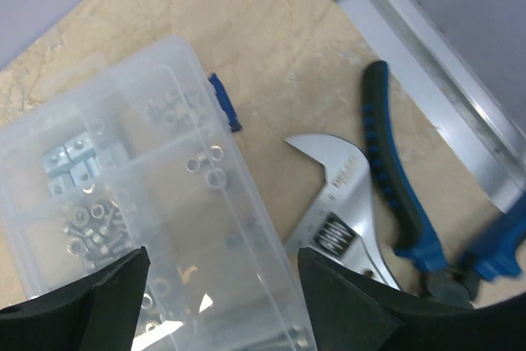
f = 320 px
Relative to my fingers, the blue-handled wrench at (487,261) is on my right.
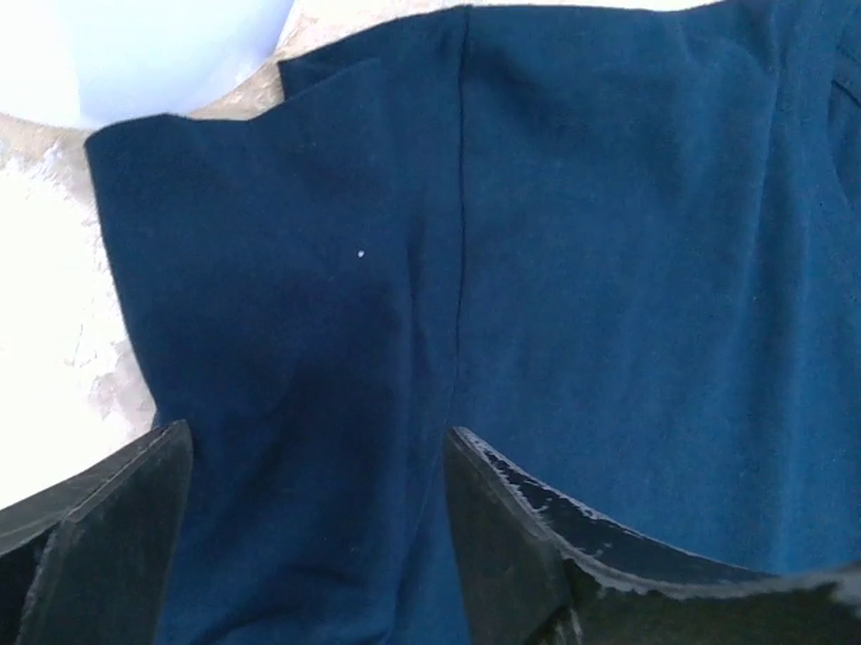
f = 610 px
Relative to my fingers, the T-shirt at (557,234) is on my right.
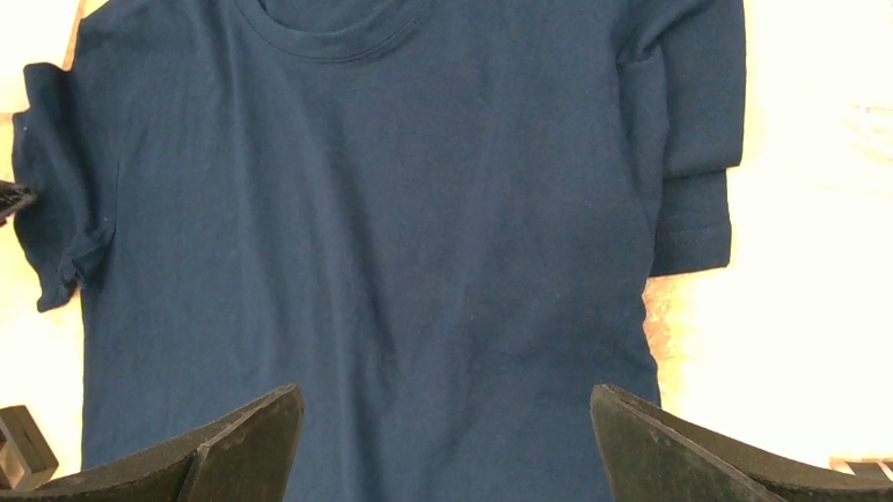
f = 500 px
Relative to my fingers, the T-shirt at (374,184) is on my left.
